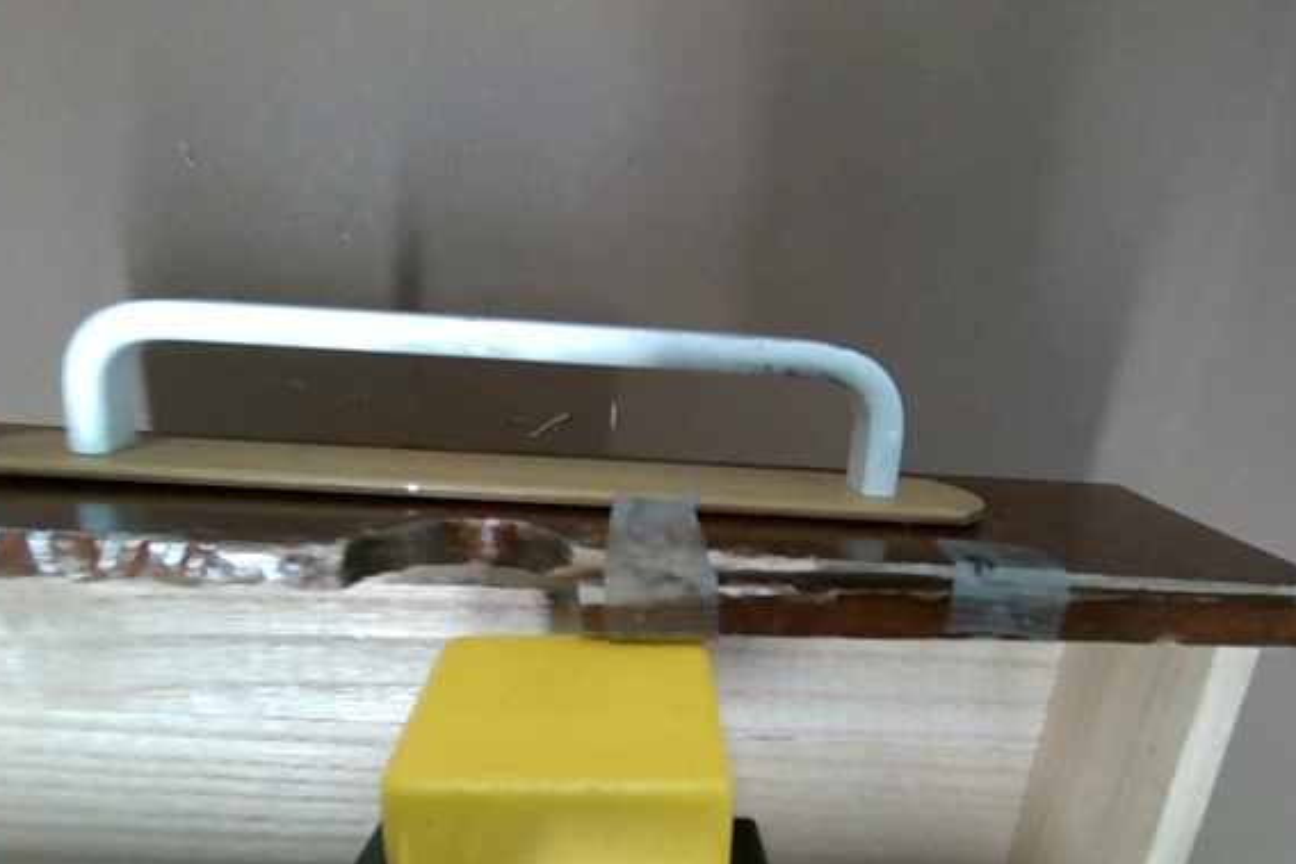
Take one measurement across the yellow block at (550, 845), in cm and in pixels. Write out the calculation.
Physical size ~ 5.1 cm
Endpoints: (384, 845), (731, 845)
Apparent size = 731 - 384 = 347 px
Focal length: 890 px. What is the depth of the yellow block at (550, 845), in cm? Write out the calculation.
Depth = focal length * physical size / apparent size = 890 * 5.1 / 347 = 13.1 cm
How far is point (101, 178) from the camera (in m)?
0.29
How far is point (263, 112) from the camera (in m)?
0.29
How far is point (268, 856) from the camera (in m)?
0.25
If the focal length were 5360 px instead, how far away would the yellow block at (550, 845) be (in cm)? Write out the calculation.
Depth = focal length * physical size / apparent size = 5360 * 5.1 / 347 = 78.8 cm
